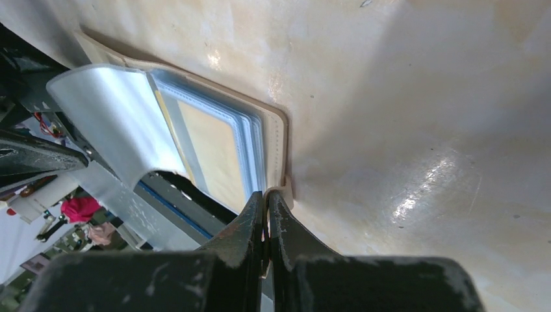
**Question:** Point [117, 97] vs point [300, 15]: is the first one nearer the camera? Format: JSON
**Answer:** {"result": false}

**Question:** What is the distance between the camera and point [286, 102] in cm? Format: JSON
**Answer:** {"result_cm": 11.4}

**Question:** Could you estimate how far point [488, 159] is from the camera in cm? Format: JSON
**Answer:** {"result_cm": 8.1}

**Question:** Point [80, 206] is how far from the camera in cm? Format: JSON
**Answer:** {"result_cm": 247.1}

**Question:** Tell me the distance from the viewpoint to point [130, 168]. Give it in cm. Format: JSON
**Answer:** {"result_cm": 24.4}

**Question:** What's the spatial distance between point [130, 168] and point [80, 206] in cm? Format: JSON
**Answer:** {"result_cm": 278.1}

